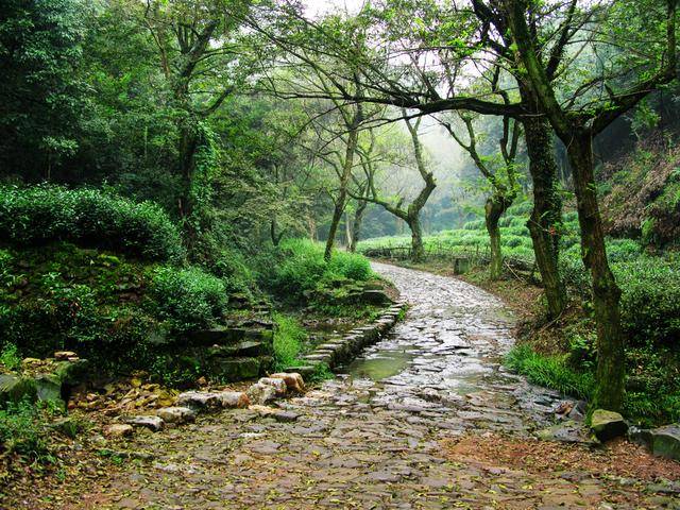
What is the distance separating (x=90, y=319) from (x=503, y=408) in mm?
5454

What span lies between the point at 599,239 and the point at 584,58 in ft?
71.0

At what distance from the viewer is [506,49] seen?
776 centimetres

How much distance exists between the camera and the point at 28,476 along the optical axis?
10.1 ft

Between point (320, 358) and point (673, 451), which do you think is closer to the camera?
point (673, 451)

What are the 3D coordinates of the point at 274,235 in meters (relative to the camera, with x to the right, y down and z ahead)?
(-2.69, -0.81, 18.83)

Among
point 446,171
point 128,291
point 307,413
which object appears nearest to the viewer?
point 307,413

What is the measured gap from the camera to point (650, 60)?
5.58 metres

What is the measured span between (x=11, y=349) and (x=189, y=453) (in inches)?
115

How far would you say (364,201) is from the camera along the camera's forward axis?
92.4 ft

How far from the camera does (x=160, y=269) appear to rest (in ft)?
24.1

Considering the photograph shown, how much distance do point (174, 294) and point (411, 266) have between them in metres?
19.5

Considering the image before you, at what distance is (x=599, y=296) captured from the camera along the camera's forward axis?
4938 mm

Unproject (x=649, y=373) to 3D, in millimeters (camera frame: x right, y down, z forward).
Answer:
(3940, 1507, 5828)

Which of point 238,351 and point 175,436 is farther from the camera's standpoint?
point 238,351

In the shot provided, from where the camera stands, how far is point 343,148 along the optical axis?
2928cm

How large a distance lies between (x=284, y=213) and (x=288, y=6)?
27.3ft

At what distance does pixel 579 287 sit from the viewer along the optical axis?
9133mm

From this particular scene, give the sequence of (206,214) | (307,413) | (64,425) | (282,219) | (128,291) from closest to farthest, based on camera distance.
1. (64,425)
2. (307,413)
3. (128,291)
4. (206,214)
5. (282,219)

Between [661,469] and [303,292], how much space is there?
11469 millimetres

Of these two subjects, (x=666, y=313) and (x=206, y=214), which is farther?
(x=206, y=214)

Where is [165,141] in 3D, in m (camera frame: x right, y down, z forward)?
(-4.90, -3.17, 12.84)

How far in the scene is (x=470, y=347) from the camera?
9211 millimetres
